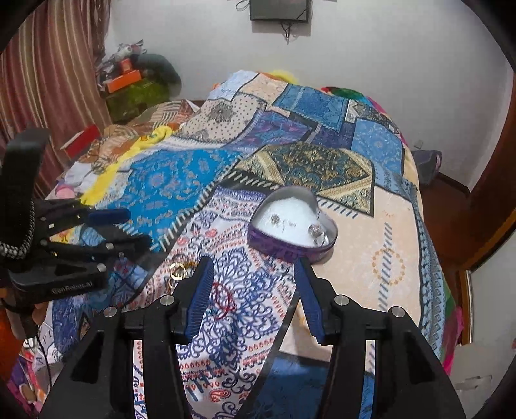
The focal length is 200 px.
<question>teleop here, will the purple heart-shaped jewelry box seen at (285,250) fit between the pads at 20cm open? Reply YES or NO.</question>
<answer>YES</answer>
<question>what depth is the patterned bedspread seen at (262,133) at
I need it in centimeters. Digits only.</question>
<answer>54.8</answer>
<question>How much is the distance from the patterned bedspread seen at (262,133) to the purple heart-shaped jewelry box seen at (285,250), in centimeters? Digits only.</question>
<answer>43.7</answer>
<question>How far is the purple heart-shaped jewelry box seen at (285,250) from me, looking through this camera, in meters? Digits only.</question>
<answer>0.208</answer>
